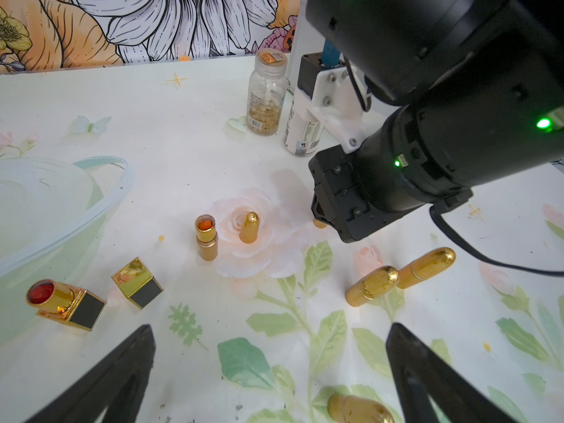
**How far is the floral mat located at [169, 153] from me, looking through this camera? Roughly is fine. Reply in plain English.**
In camera coordinates, the floral mat located at [169, 153] has a depth of 31 cm.

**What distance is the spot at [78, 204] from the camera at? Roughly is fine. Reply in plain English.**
The spot at [78, 204] has a depth from the camera of 25 cm.

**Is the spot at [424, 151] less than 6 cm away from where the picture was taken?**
no

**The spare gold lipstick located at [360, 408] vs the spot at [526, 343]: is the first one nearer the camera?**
yes

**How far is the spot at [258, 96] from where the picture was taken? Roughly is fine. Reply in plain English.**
From the lens, the spot at [258, 96] is about 31 cm away.

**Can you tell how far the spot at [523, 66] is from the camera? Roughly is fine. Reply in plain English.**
The range from the camera to the spot at [523, 66] is 9 cm.

